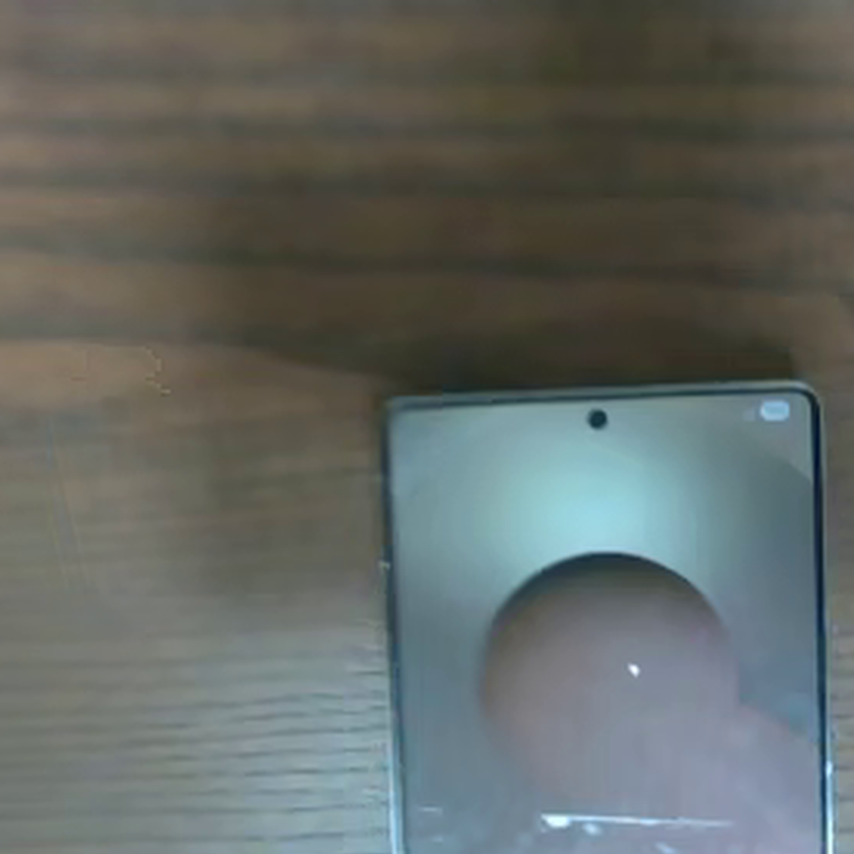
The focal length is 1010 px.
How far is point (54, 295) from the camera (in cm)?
18.8
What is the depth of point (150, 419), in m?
0.188
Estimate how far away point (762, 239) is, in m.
0.182
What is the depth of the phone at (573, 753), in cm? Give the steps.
Real size ≈ 7.4 cm
Edge pixels: (396, 758), (823, 747)
Apparent size = √((823 - 396)² + (758 - 747)²) = 427 px
Depth = focal length · real size / apparent size = 1010 · 7.4 / 427 = 17.5 cm
